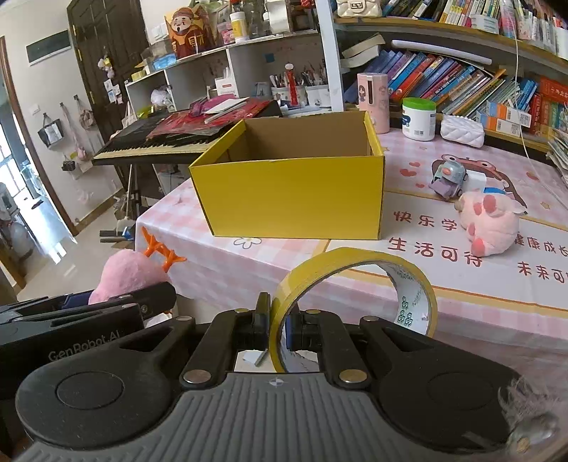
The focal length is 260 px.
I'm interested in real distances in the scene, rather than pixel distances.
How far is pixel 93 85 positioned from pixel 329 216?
256.4 centimetres

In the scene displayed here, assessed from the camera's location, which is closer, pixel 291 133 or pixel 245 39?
pixel 291 133

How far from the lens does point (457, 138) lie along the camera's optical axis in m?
0.529

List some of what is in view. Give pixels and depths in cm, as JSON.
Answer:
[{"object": "pink plush pig", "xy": [487, 224], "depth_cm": 24.9}, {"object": "box", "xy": [294, 184], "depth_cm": 30.8}, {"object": "yellow tape roll", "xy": [355, 284], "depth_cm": 28.6}, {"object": "chick", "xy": [131, 272], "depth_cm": 15.4}, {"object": "white jar", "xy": [419, 119], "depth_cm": 54.1}]

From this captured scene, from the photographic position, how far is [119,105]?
1700mm

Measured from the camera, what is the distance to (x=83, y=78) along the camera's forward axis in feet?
5.533

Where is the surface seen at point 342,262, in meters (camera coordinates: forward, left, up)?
(0.111, -0.029, -0.011)

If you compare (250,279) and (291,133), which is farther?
(291,133)

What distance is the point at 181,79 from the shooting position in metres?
1.087

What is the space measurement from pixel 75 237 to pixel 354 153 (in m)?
2.652

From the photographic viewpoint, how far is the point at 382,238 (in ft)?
1.099

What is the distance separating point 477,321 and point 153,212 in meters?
0.559

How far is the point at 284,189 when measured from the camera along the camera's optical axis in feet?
1.037

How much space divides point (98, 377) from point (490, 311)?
332 mm

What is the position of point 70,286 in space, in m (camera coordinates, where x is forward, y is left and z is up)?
(1.541, 1.538, -0.379)

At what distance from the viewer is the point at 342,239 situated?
1.138 ft

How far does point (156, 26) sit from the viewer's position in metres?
1.085

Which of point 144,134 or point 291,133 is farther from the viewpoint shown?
point 144,134
